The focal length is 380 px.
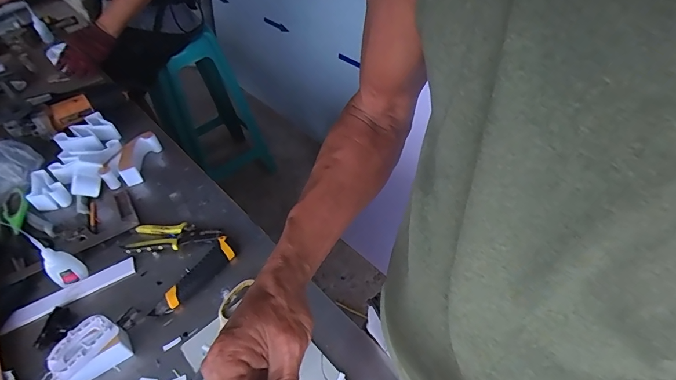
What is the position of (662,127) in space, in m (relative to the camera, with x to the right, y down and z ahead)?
(0.128, -0.024, 0.151)

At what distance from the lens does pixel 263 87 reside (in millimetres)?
1863

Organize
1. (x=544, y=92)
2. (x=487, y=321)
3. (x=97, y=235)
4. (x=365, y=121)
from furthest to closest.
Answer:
(x=97, y=235) > (x=365, y=121) > (x=487, y=321) > (x=544, y=92)

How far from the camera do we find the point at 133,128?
3.082 ft

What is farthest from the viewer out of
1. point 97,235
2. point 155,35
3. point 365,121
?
point 155,35

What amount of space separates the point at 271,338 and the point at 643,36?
10.19 inches

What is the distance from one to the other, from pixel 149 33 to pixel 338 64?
90.7 cm

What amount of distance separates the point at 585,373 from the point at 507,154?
154mm

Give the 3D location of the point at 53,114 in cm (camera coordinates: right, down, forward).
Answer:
(-65.1, -17.3, 87.9)

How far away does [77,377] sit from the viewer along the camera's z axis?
49.9cm

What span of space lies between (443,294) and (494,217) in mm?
96

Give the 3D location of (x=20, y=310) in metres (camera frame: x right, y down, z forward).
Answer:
(-0.490, 0.185, 0.592)

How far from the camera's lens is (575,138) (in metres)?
0.181

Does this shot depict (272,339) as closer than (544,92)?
No

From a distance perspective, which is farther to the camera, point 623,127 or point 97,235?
point 97,235

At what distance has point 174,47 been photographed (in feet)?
4.172

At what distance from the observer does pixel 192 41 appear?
1.357 m

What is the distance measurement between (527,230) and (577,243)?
1.23 inches

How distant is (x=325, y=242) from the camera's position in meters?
0.355

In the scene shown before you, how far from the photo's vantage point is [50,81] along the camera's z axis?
1.053m

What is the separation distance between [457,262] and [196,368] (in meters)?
0.419

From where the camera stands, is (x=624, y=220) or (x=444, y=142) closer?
(x=624, y=220)

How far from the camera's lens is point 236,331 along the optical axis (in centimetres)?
26.1
